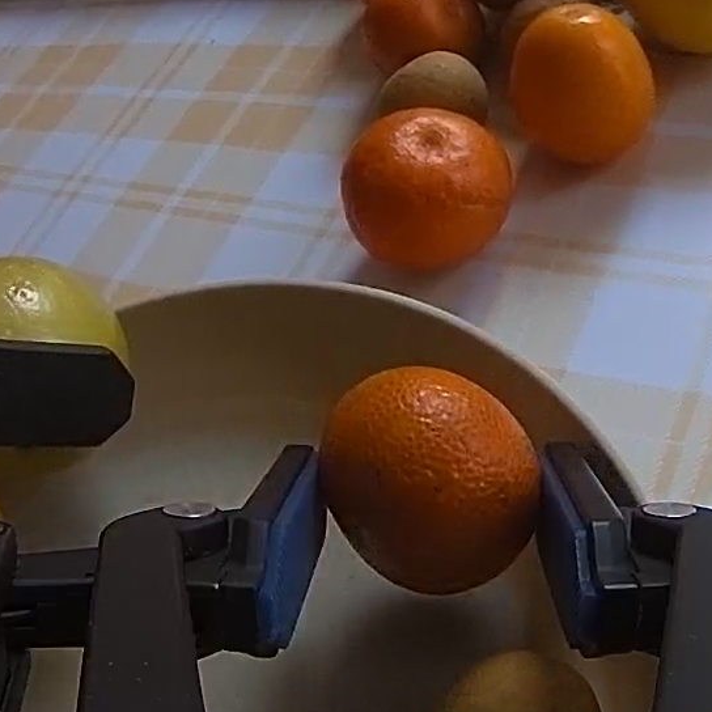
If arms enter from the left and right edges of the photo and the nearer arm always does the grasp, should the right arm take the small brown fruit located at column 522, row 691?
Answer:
Yes
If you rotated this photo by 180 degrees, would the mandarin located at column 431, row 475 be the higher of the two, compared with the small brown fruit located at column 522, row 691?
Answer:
No
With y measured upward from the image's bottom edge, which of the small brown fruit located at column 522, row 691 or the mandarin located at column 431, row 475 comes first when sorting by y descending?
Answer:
The mandarin
